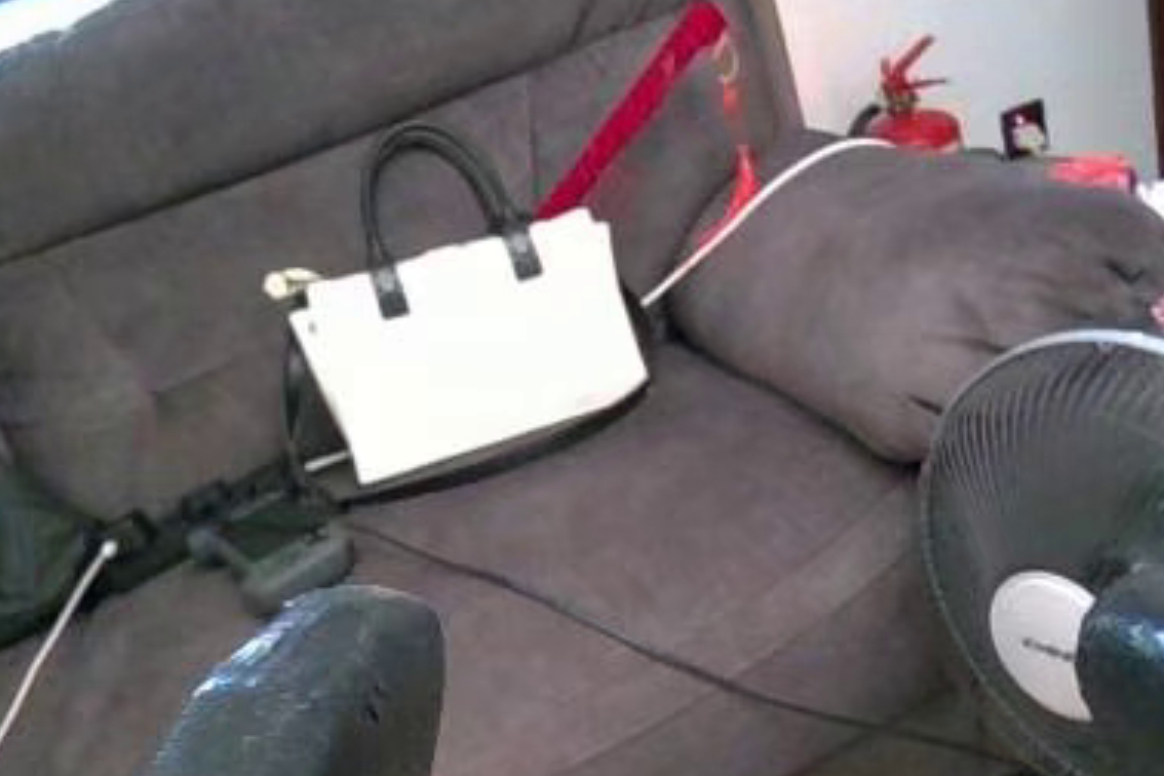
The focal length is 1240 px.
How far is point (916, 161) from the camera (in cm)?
113.5
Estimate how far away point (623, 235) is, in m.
1.267
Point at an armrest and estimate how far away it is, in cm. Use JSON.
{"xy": [897, 269], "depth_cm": 97.6}
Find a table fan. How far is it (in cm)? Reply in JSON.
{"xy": [1094, 457], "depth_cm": 75.1}
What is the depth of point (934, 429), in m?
0.867
